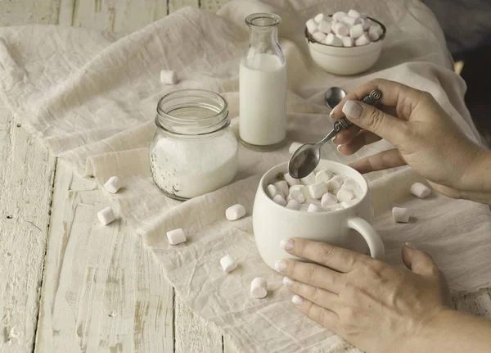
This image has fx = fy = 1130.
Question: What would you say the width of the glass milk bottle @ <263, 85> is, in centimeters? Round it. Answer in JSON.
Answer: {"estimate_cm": 5}

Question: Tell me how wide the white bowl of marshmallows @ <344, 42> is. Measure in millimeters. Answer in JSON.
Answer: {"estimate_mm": 97}

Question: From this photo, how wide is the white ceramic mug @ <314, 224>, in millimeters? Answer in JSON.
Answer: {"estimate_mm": 111}

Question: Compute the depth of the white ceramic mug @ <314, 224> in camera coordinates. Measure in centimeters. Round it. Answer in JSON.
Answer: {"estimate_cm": 106}

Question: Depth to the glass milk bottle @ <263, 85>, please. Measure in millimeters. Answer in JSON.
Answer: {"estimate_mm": 1289}

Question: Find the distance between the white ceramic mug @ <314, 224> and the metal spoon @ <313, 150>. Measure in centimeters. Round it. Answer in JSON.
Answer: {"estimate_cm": 12}

